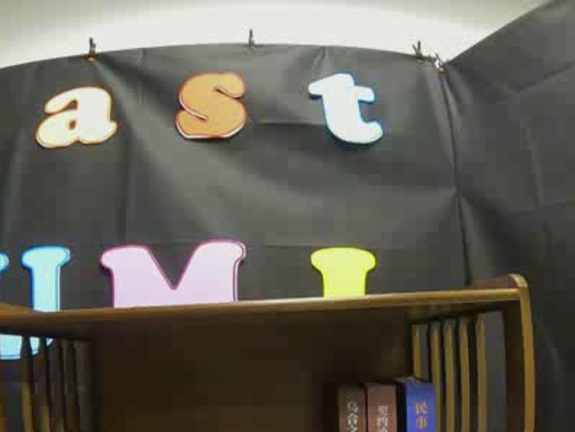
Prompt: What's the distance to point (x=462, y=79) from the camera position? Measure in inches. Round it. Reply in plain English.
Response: The distance from the camera to point (x=462, y=79) is 61in.

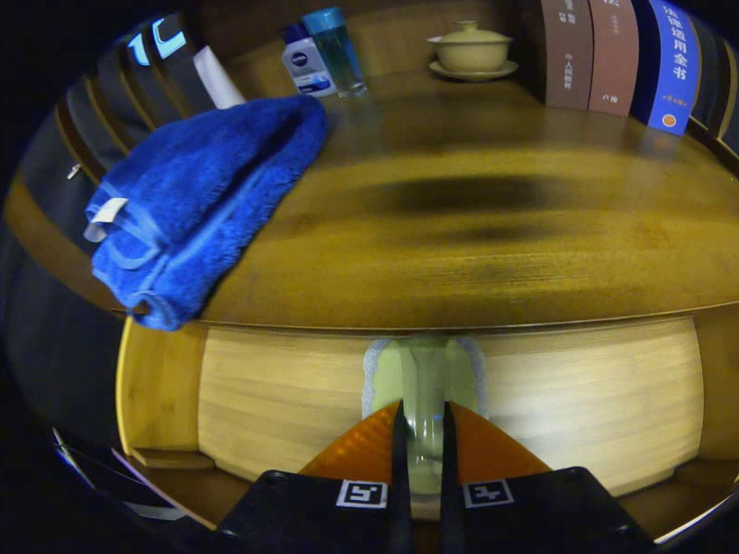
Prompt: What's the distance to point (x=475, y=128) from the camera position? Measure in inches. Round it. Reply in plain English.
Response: The distance from the camera to point (x=475, y=128) is 7in.

